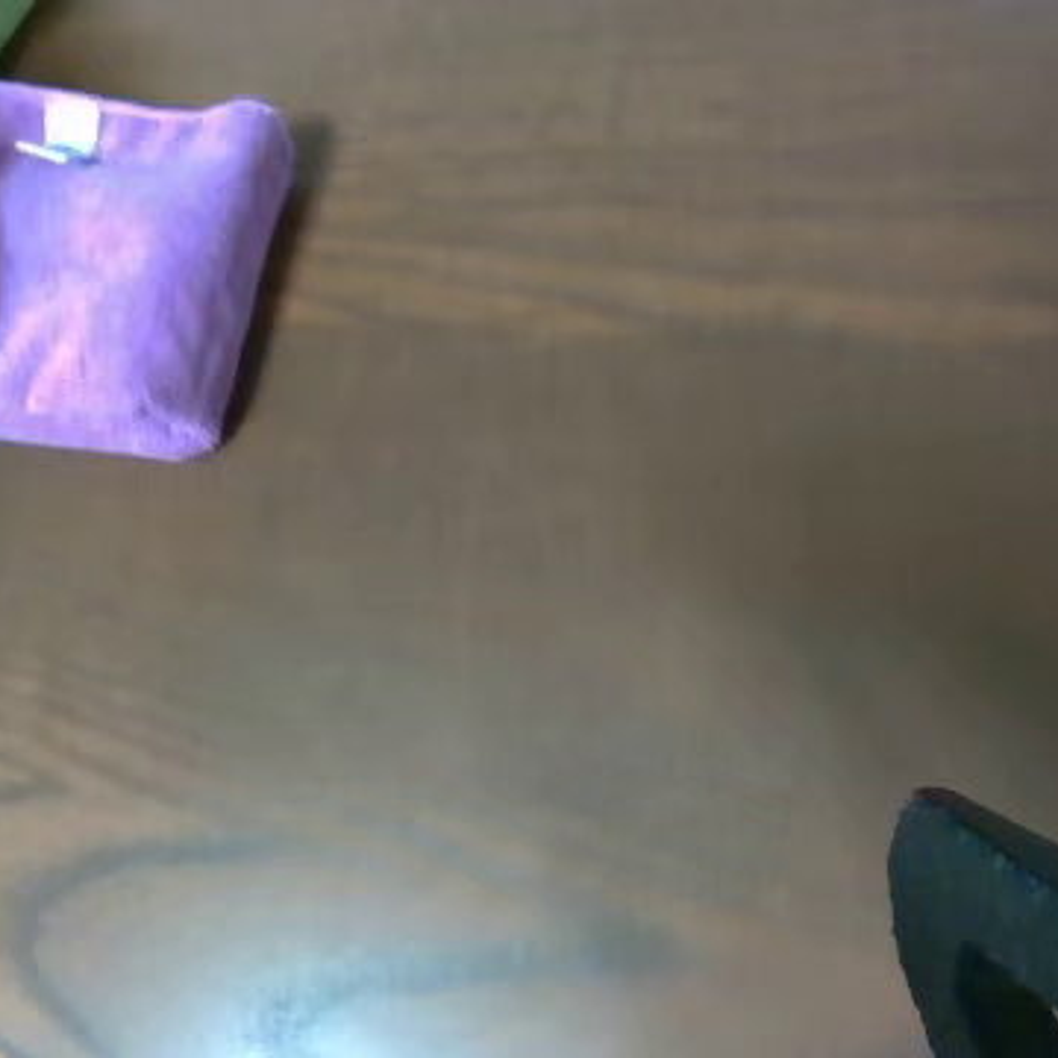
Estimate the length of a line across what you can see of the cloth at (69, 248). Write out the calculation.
Real size ≈ 13.7 cm
Opposite edges: (47, 445), (87, 98)
Size in the image = sqrt((87 - 47)^2 + (445 - 98)^2) = 349 px
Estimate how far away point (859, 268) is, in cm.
29.0
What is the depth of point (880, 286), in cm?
28.6
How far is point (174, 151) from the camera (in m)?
0.356
